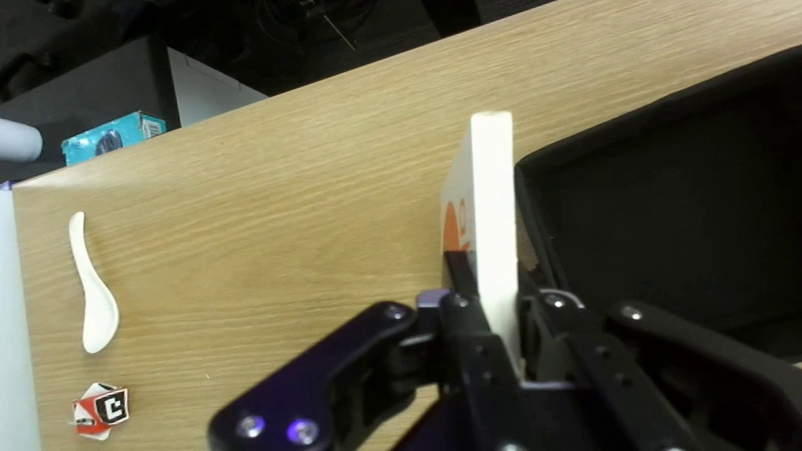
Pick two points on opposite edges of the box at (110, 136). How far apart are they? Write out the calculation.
Actual size ~ 16.2 cm
Endpoints: (65, 154), (158, 118)
Apparent size = sqrt((158 - 65)**2 + (154 - 118)**2) = 100 px
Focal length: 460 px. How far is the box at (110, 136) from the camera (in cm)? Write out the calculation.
Distance = focal length * actual size / apparent size = 460 * 16.2 / 100 = 74.5 cm
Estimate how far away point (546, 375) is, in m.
0.119
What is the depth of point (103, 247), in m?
0.452
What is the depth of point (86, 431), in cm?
41.5
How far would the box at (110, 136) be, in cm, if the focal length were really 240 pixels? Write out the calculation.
Distance = focal length * actual size / apparent size = 240 * 16.2 / 100 = 38.9 cm
